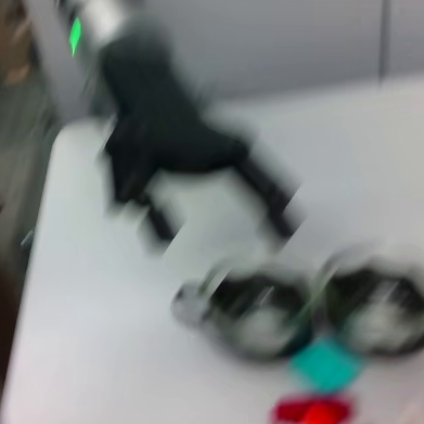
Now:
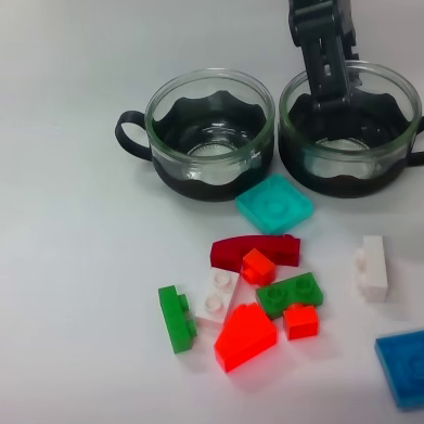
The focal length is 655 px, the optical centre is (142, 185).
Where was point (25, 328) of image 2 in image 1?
out of view
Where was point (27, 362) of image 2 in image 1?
out of view
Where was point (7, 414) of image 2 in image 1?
out of view
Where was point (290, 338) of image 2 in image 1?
out of view
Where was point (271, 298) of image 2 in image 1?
out of view
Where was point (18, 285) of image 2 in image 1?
out of view
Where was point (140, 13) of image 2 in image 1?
[178, 203]
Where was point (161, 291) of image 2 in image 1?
out of view
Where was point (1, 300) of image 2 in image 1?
out of view
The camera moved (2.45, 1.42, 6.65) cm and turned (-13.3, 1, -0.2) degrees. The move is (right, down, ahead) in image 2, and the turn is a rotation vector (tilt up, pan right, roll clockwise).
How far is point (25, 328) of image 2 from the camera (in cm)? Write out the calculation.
In image 1: out of view, so can't triangulate
Depth by eye ≈ 36.0 cm
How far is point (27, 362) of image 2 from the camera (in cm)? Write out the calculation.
In image 1: out of view, so can't triangulate
Depth by eye ≈ 34.7 cm
